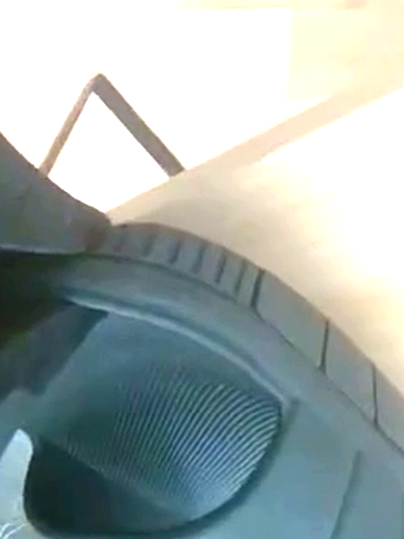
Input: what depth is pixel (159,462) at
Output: Close to 159 mm.
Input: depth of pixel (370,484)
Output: Pixel (370,484) sits about 129 mm away.
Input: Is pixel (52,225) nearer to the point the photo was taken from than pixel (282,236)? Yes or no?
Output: Yes.
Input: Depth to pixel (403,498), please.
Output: It's 135 mm away.
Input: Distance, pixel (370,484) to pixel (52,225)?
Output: Around 92 mm.
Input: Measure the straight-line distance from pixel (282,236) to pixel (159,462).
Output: I'd say 70 mm.
